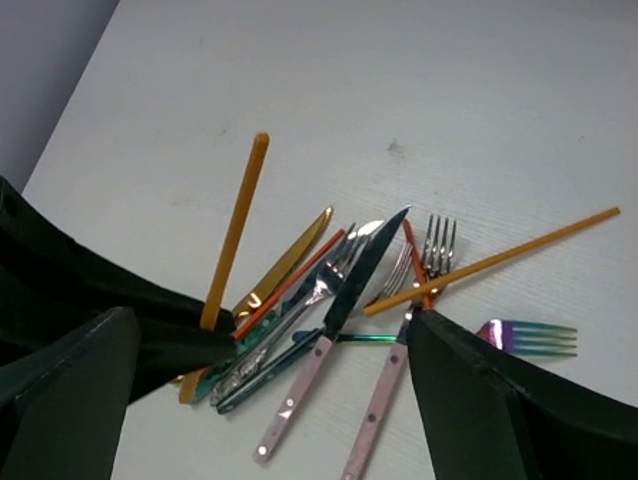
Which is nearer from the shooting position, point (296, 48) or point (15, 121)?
point (296, 48)

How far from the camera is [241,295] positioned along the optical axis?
1.674 feet

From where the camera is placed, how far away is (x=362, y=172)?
49.5 centimetres

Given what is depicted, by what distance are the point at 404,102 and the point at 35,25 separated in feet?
1.667

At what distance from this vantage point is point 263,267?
0.509 meters

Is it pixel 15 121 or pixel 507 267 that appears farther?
pixel 15 121

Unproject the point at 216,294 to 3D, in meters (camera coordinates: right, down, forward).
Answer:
(-0.045, 0.024, 0.245)

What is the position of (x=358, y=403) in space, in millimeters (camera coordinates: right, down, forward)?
(29, 124, 433)

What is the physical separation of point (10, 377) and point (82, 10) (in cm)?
78.2

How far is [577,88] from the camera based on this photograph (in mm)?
437

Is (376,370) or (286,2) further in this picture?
(286,2)

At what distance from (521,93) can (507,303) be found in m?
0.167

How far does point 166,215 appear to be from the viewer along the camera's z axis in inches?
22.93

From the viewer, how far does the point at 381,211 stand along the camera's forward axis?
476 mm

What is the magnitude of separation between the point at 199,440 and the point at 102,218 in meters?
0.285

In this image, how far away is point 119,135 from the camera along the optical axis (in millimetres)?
658

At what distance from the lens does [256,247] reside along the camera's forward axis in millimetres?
519

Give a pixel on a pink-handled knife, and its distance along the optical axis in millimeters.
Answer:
(303, 373), 446 millimeters
